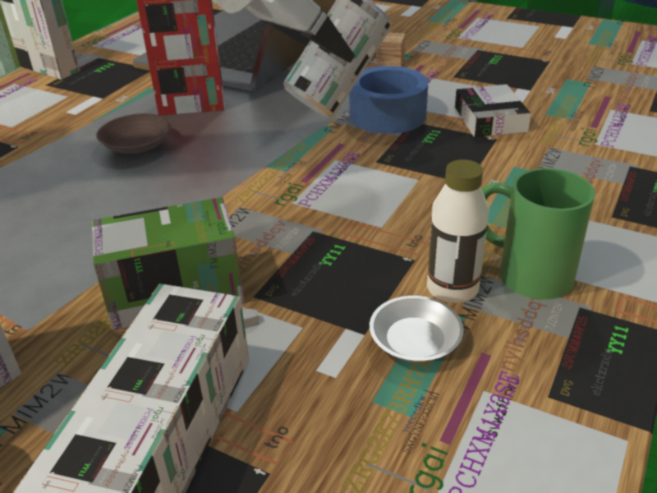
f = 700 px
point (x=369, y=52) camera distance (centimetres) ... 75.4
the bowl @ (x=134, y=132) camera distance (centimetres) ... 90.9
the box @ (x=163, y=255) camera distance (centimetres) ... 58.9
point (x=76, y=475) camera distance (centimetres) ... 41.7
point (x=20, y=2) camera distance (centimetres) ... 102.0
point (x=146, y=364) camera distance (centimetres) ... 48.8
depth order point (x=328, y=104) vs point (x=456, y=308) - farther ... point (x=328, y=104)
